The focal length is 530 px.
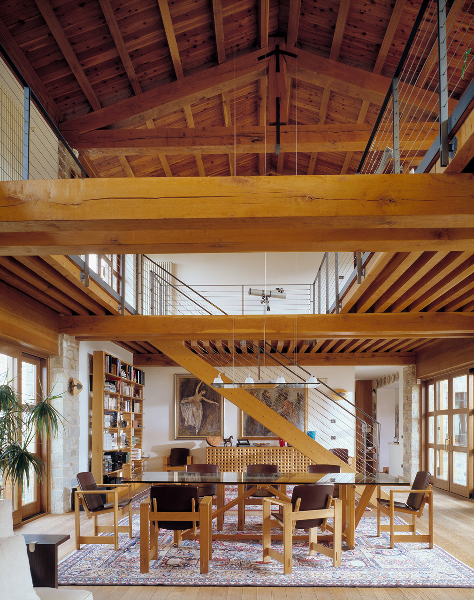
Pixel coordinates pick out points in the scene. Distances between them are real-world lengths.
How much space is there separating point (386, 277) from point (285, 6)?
382 cm

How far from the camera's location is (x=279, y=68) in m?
7.32

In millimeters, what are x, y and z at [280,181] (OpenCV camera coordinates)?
(277, -757, 3406)

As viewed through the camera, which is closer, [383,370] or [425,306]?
[425,306]

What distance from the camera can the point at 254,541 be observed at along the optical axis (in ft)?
19.3

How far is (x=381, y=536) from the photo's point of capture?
242 inches

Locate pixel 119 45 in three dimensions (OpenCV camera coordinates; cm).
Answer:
(-140, -304, 636)

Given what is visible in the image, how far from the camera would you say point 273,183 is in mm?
3402

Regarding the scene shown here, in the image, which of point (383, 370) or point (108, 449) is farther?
point (383, 370)

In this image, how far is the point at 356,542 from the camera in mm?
5902

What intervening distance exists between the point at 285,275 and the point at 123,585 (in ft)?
28.2

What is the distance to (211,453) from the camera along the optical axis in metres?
10.8

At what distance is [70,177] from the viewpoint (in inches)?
295

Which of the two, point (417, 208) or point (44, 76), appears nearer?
point (417, 208)

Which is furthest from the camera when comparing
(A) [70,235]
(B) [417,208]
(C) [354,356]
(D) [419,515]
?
(C) [354,356]

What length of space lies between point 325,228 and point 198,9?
403 cm

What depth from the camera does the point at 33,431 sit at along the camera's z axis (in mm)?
7254

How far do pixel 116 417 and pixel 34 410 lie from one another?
159 inches

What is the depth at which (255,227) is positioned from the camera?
3.53 metres

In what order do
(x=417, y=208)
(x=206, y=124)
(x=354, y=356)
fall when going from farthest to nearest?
(x=354, y=356), (x=206, y=124), (x=417, y=208)

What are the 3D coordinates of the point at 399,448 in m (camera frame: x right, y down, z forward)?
(3.80, 3.48, 12.46)

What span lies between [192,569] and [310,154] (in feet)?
25.0

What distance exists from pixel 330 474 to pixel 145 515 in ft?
7.53
